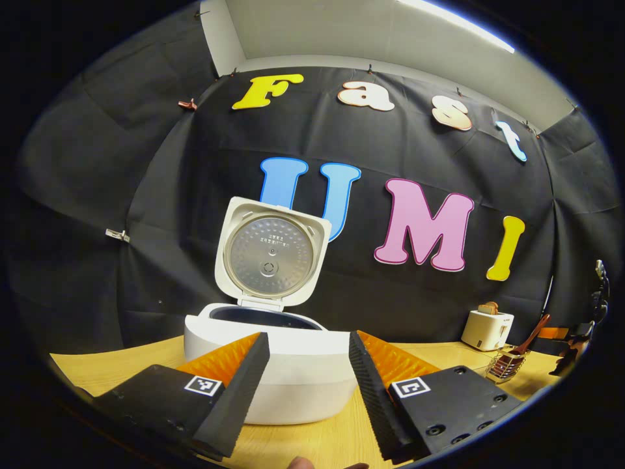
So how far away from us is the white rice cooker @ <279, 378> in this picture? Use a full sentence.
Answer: Along the camera's viewing axis, the white rice cooker @ <279, 378> is 0.144 m out.
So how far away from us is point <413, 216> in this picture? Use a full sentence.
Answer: Along the camera's viewing axis, point <413, 216> is 0.614 m out.
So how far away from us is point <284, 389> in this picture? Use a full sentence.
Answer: Along the camera's viewing axis, point <284, 389> is 0.145 m out.
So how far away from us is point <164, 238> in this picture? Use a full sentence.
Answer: Along the camera's viewing axis, point <164, 238> is 0.630 m out.
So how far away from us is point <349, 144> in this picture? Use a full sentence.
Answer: Along the camera's viewing axis, point <349, 144> is 0.645 m out.
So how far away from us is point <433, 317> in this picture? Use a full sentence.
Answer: Along the camera's viewing axis, point <433, 317> is 0.614 m out.
